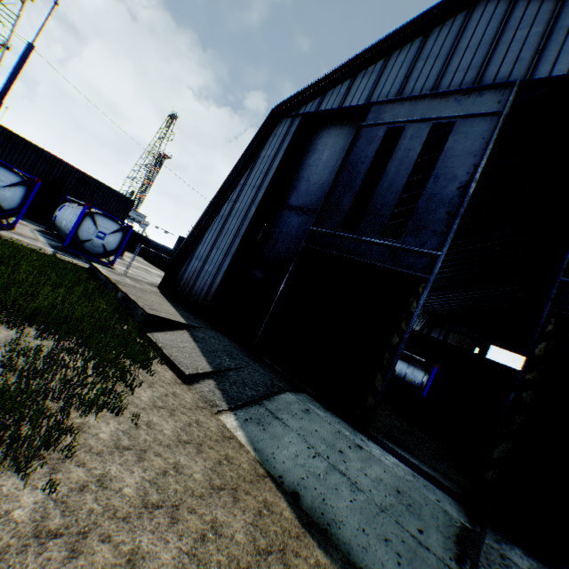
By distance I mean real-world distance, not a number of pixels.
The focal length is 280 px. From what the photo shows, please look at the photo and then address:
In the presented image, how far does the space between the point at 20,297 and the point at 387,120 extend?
11941 millimetres

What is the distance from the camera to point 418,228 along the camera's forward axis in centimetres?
823

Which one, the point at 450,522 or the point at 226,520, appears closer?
the point at 226,520

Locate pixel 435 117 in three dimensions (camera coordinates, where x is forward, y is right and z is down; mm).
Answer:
(9062, 4800, -5310)

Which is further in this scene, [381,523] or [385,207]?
[385,207]

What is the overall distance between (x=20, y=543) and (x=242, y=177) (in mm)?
14510

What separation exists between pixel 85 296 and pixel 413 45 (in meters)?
14.9

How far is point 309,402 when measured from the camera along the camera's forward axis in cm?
766

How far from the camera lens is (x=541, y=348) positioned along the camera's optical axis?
5.89 meters

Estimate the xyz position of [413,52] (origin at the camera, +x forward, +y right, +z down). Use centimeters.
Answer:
(1082, 492, -884)

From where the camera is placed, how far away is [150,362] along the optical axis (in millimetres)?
6633

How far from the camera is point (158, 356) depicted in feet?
24.6

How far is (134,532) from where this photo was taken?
113 inches

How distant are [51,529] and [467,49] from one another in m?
14.7

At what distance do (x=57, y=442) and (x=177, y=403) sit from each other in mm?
2413

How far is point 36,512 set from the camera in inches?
104

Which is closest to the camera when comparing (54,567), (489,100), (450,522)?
(54,567)

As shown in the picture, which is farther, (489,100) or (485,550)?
(489,100)

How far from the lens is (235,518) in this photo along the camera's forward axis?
3627 mm

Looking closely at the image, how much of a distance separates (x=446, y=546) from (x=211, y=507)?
373cm

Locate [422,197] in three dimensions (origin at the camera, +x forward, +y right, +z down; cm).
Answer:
(848, 412, -258)

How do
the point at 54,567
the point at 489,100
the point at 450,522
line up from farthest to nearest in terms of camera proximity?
the point at 489,100 → the point at 450,522 → the point at 54,567

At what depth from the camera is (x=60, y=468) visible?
3.18 m
